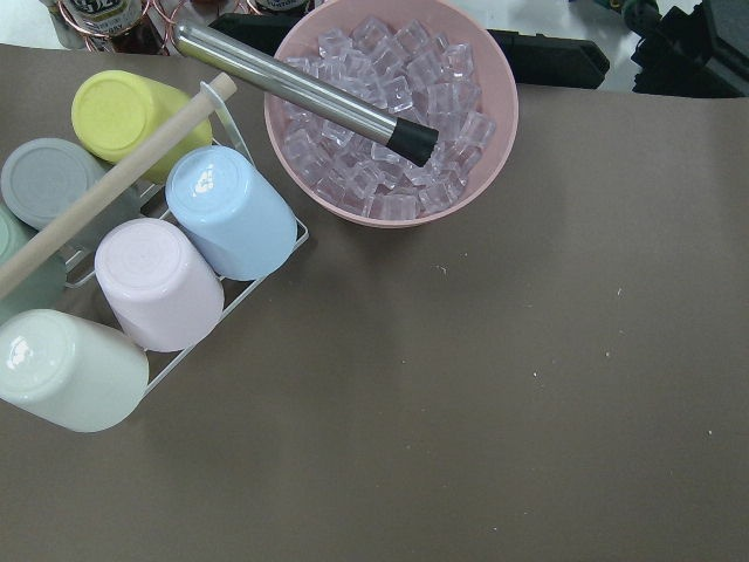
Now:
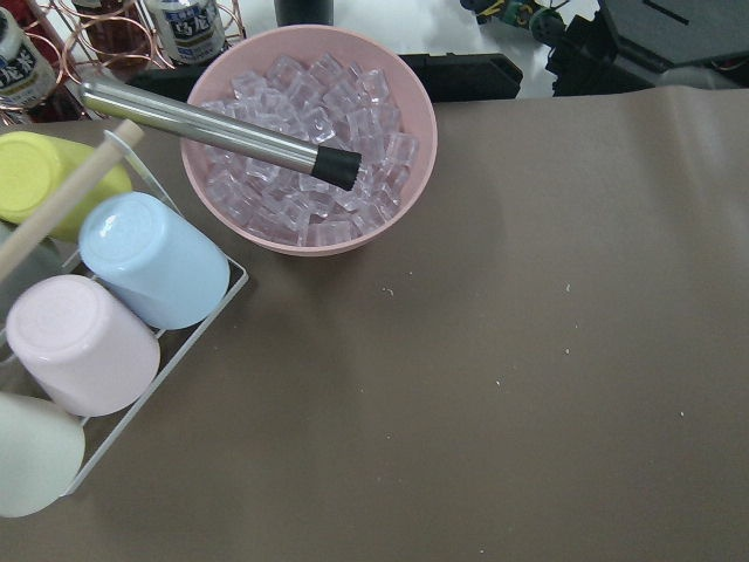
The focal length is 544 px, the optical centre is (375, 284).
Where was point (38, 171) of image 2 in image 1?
[133, 113]
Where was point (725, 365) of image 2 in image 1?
out of view
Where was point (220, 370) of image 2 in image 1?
[271, 321]
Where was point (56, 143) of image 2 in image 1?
[152, 87]
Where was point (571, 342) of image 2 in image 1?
[613, 344]
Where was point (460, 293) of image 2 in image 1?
[511, 280]
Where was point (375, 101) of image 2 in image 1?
[457, 76]
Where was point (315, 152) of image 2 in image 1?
[393, 124]
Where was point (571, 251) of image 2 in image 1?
[629, 254]
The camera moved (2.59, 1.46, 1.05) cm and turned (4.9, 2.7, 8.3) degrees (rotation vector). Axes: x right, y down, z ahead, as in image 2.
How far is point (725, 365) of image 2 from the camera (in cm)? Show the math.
Match in image 1: out of view, so can't triangulate
Depth ~ 49.4 cm
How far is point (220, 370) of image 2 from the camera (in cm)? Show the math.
Match in image 1: (271, 321)
Lens distortion: small
Without the rotation = (271, 321) rotated by (-4.9, -2.7, -8.3) degrees = (253, 385)
Disparity in x = 253 - 220 = 33 px
Pixels from centre = 253 - 375 = -122 px
Depth = (focal length * move right - pixels from centre * move ahead) / disparity = (544 * 2.59 - (-122) * 1.05) / 33 = (1408.96 - (-128.1)) / 33 = 1537.06 / 33 = 46.6 cm
